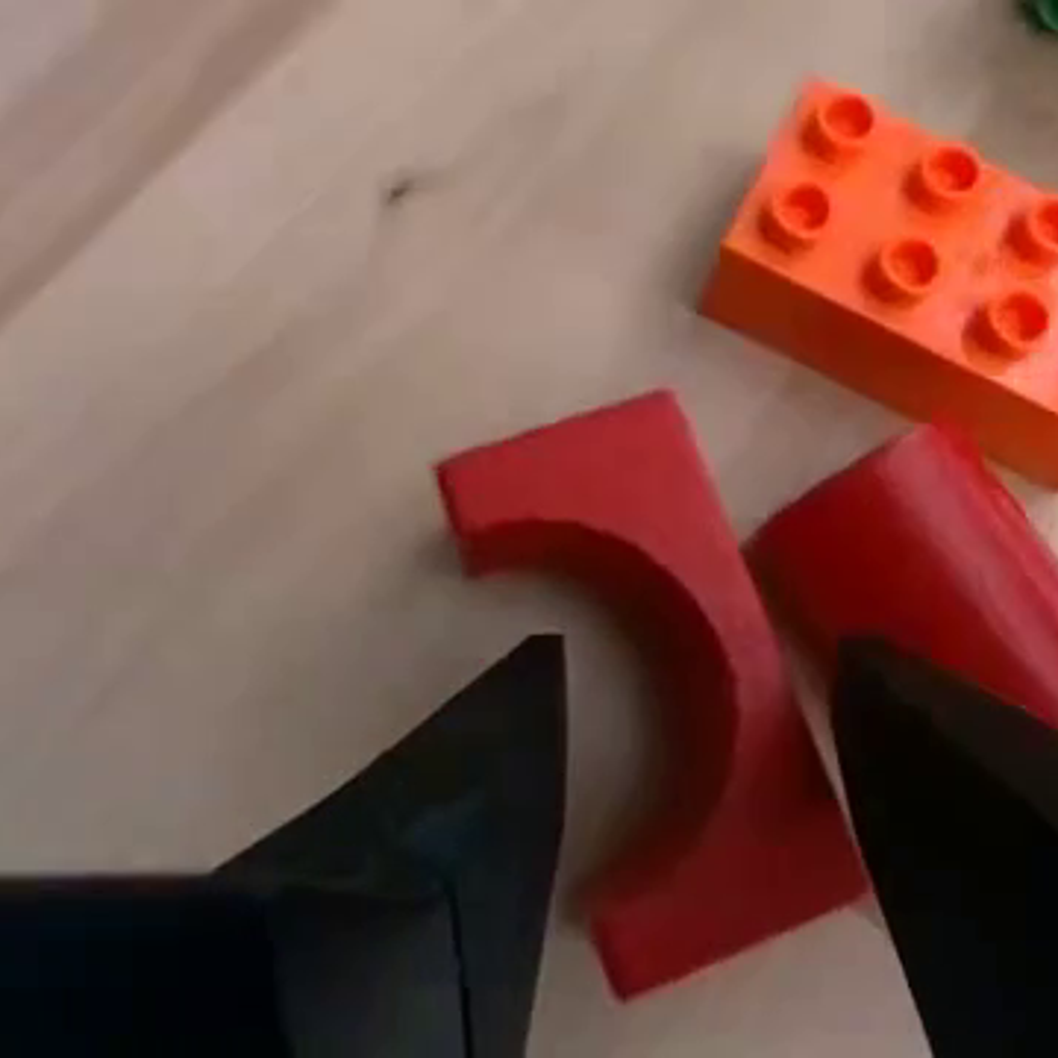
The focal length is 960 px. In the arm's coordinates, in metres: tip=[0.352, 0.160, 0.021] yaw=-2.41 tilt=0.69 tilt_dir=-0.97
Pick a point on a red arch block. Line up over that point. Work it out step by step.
Red arch block: pixel (768, 771)
Where the gripper would land: (690, 692)
Error right in the image ≈ 0.008 m
Error up in the image ≈ -0.010 m
Image right, in the arm's axes = (cos(yaw), sin(yaw)) = (cos(-2.41), sin(-2.41)) = (-0.744, -0.668)
Image up, in the arm's axes = (-sin(yaw), cos(yaw)) = (0.668, -0.744)
Move = error right * image right + error up * image up = 0.008 * (-0.744, -0.668) + (-0.010) * (0.668, -0.744) = (-0.013, 0.002) m
New position = tip + move = (0.352, 0.160) + (-0.013, 0.002) = (0.339, 0.162) m
Distance to move = sqrt((-0.013)^2 + 0.002^2) = 0.013 m
Already lined up (within 0.02 m)? 0.013 < 0.02, so yes
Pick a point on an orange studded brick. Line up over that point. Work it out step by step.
Orange studded brick: pixel (953, 280)
Where the gripper would land: (690, 692)
Error right in the image ≈ 0.037 m
Error up in the image ≈ 0.056 m
Image right, in the arm's axes = (cos(yaw), sin(yaw)) = (cos(-2.41), sin(-2.41)) = (-0.744, -0.668)
Image up, in the arm's axes = (-sin(yaw), cos(yaw)) = (0.668, -0.744)
Move = error right * image right + error up * image up = 0.037 * (-0.744, -0.668) + 0.056 * (0.668, -0.744) = (0.010, -0.066) m
New position = tip + move = (0.352, 0.160) + (0.010, -0.066) = (0.362, 0.094) m
Distance to move = sqrt(0.010^2 + (-0.066)^2) = 0.067 m
Already lined up (within 0.02 m)? 0.067 >= 0.02, so no
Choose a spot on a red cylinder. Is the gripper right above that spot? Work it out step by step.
Red cylinder: pixel (988, 601)
Where the gripper would land: (690, 692)
Error right in the image ≈ 0.035 m
Error up in the image ≈ 0.010 m
Image right, in the arm's axes = (cos(yaw), sin(yaw)) = (cos(-2.41), sin(-2.41)) = (-0.744, -0.668)
Image up, in the arm's axes = (-sin(yaw), cos(yaw)) = (0.668, -0.744)
Move = error right * image right + error up * image up = 0.035 * (-0.744, -0.668) + 0.010 * (0.668, -0.744) = (-0.019, -0.031) m
New position = tip + move = (0.352, 0.160) + (-0.019, -0.031) = (0.333, 0.129) m
Distance to move = sqrt((-0.019)^2 + (-0.031)^2) = 0.036 m
Lined up (within 0.02 m)? 0.036 >= 0.02, so no
